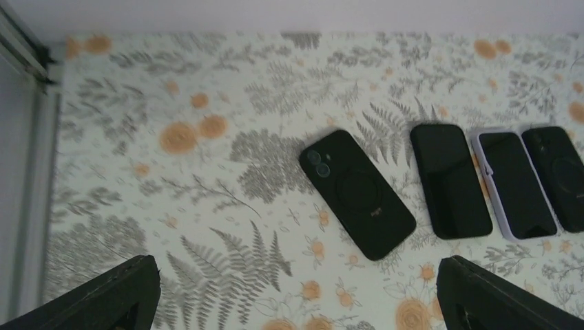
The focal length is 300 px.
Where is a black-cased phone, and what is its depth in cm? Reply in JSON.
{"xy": [370, 210], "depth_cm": 34.0}
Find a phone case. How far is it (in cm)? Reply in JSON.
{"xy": [475, 141], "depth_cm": 40.5}
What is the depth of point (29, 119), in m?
0.337
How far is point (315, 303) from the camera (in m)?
0.306
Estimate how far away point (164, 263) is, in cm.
29.3
